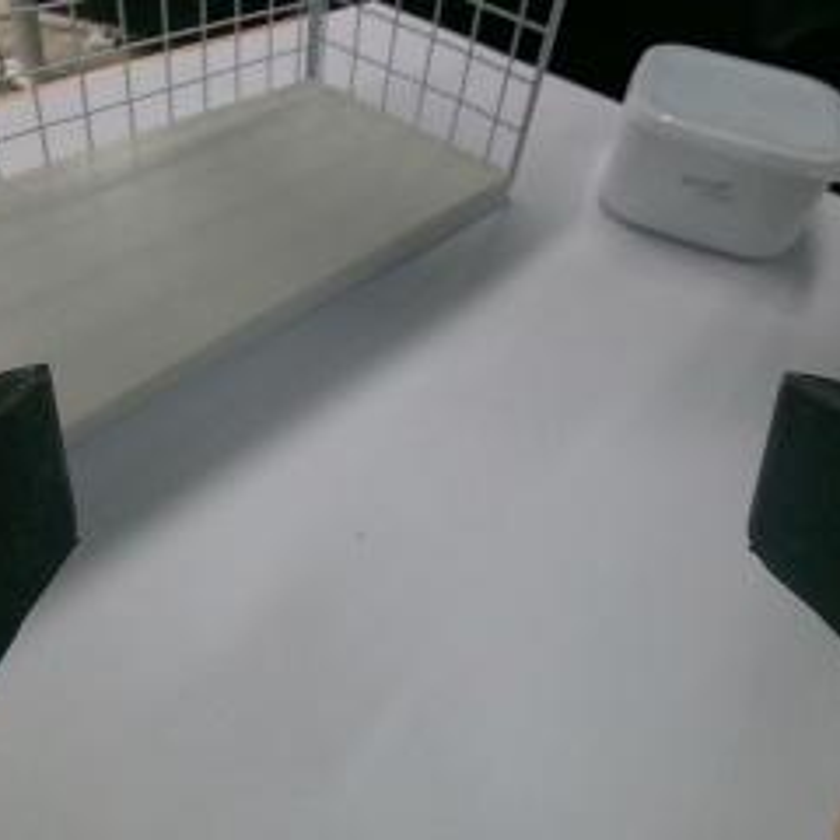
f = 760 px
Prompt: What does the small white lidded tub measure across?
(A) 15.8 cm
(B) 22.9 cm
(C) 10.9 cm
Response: (C) 10.9 cm

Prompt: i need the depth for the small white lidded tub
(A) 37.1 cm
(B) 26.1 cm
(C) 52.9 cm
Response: (A) 37.1 cm

